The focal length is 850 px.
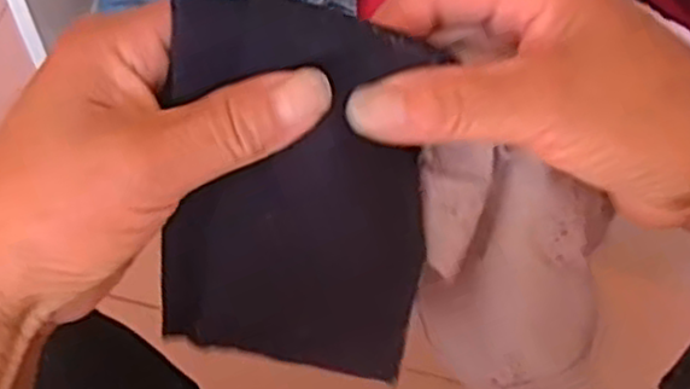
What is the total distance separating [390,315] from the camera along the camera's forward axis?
0.27 metres

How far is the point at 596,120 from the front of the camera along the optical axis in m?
0.24

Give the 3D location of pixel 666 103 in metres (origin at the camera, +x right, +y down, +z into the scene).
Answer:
(0.090, -0.025, 0.242)

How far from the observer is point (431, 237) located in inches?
10.70

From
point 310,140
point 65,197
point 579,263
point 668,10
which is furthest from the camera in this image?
point 668,10

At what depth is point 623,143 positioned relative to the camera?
0.25 meters

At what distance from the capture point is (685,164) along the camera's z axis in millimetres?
246

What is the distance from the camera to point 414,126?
254 mm

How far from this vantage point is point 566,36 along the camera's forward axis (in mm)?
249

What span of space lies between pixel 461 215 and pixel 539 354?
6.5cm

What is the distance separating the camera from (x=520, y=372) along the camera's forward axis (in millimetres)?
305

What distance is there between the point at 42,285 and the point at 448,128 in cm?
12.4

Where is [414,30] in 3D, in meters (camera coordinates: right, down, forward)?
(0.022, -0.051, 0.267)

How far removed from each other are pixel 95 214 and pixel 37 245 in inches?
0.70

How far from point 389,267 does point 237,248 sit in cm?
4.8

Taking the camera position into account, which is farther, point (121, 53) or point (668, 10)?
point (668, 10)

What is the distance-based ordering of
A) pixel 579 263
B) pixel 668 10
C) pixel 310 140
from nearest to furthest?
pixel 310 140
pixel 579 263
pixel 668 10

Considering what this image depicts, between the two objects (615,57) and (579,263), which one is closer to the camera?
(615,57)

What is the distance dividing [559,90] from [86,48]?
0.440ft

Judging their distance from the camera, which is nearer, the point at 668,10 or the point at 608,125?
the point at 608,125

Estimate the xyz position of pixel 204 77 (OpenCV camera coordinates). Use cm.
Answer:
(-4.1, -3.4, 24.8)

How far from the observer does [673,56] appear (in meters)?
0.25

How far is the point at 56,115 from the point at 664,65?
6.70 inches
